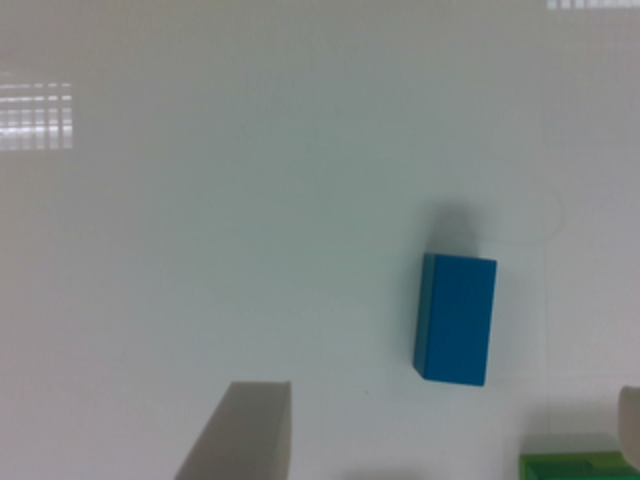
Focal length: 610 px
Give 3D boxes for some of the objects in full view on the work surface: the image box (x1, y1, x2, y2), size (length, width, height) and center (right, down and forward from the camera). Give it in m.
- blue rectangular block: [414, 254, 496, 386]; [0.060, 0.032, 0.026]; [0.065, 0.038, 0.304] m

